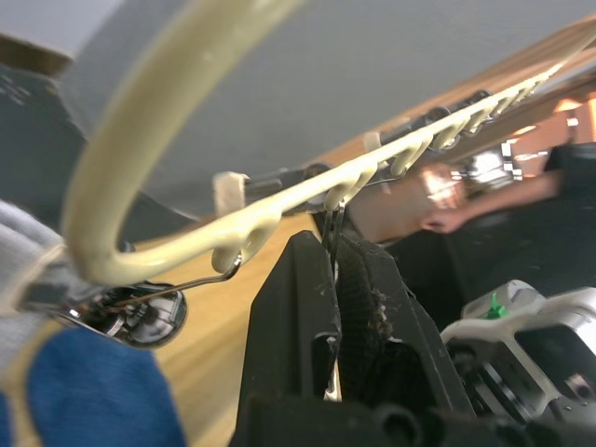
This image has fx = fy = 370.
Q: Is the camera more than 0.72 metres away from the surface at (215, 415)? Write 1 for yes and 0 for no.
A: 0
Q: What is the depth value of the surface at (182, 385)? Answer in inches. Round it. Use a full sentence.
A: Relative to the camera, the surface at (182, 385) sits at a depth of 16 inches.
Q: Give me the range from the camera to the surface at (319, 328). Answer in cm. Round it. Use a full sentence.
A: Measured from the camera, the surface at (319, 328) is 6 centimetres away.
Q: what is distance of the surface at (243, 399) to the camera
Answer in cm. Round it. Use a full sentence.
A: Seen from the camera, the surface at (243, 399) lies at a depth of 6 centimetres.
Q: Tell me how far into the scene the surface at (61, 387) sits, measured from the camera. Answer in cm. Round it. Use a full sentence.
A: The camera is separated from the surface at (61, 387) by 32 centimetres.
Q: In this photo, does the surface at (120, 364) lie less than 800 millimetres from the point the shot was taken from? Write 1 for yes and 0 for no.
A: 1
